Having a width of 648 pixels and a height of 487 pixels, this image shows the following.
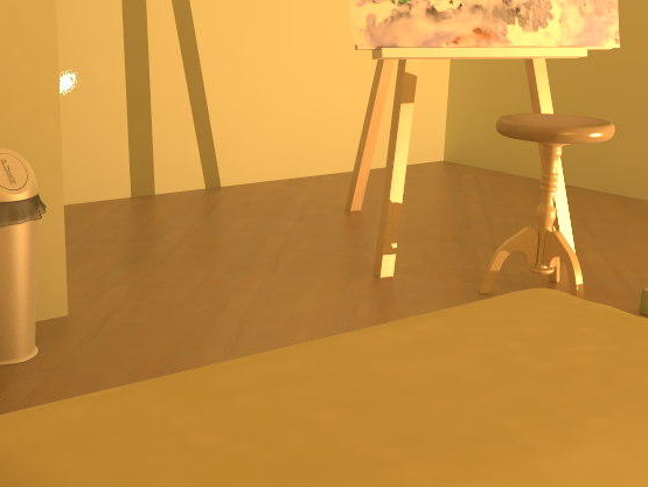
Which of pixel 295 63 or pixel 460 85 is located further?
pixel 460 85

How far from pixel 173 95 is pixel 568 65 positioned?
194 cm

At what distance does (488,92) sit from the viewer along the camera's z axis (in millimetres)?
5553

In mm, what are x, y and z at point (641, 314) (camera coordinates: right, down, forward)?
(951, 215, 3143)

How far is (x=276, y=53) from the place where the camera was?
16.3 ft

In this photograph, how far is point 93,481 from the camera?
3.47 ft

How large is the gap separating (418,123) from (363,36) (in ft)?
7.86

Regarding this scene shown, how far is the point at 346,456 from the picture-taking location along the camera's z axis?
3.75 feet

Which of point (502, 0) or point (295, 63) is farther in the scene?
point (295, 63)

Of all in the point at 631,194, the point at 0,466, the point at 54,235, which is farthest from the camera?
the point at 631,194

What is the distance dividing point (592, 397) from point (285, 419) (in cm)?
40

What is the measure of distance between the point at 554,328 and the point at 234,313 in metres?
1.53

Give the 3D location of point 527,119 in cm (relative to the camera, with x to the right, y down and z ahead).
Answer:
(63, -38, 328)

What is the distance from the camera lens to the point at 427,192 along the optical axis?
4939 mm

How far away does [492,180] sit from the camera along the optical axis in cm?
530

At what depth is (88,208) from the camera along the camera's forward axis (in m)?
4.35

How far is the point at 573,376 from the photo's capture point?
55.6 inches

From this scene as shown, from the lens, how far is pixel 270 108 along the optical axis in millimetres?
5010

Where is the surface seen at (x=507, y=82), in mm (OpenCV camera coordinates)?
(946, -831, 5450)

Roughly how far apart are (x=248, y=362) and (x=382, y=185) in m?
3.71

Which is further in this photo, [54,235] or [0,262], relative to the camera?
[54,235]

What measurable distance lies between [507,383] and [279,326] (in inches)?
62.2

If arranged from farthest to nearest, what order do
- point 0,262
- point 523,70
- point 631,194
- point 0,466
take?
point 523,70, point 631,194, point 0,262, point 0,466
